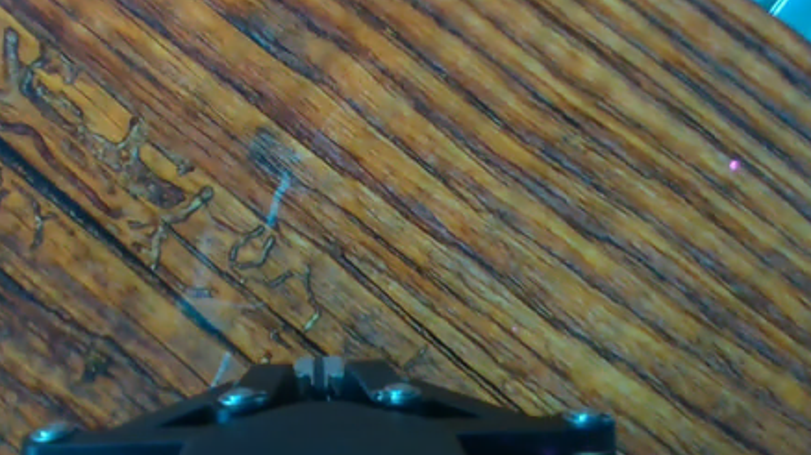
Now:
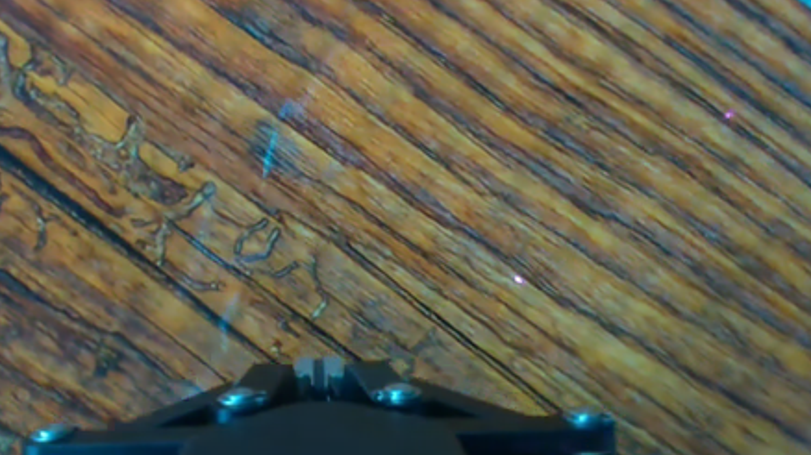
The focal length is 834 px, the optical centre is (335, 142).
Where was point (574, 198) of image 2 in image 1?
[570, 219]
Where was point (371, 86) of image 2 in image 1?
[372, 97]
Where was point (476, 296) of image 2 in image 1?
[469, 315]
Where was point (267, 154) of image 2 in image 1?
[266, 161]
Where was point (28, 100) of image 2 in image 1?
[34, 97]
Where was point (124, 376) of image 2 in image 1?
[113, 382]
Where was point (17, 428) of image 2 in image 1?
[2, 431]
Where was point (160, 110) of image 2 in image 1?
[163, 112]
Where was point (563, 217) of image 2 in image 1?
[558, 237]
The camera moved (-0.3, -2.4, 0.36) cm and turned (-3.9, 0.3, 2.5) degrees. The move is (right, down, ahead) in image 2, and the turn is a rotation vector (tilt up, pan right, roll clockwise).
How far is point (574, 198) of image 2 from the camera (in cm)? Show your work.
In image 1: (570, 219)
Lens distortion: small
With the camera's turn undone = (570, 219) rotated by (3.9, -0.3, -2.5) degrees = (566, 152)
Disparity in y = 152 − 198 = -46 px
Pixels from centre = 152 − 142 = 10 px
Depth = (focal length × move down − pixels from centre × move ahead) / disparity = (834 × (-2.4) − 10 × 0.36) / (-46) = (-2001.6 − 3.6) / (-46) = -2005.2 / (-46) = 43.6 cm
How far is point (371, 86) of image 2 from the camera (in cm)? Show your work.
In image 1: (372, 97)
Lens distortion: small
With the camera's turn undone = (372, 97) rotated by (3.9, -0.3, -2.5) degrees = (365, 38)
Disparity in y = 38 − 86 = -48 px
Pixels from centre = 38 − 142 = -104 px
Depth = (focal length × move down − pixels from centre × move ahead) / disparity = (834 × (-2.4) − (-104) × 0.36) / (-48) = (-2001.6 − (-37.44)) / (-48) = -1964.16 / (-48) = 40.9 cm
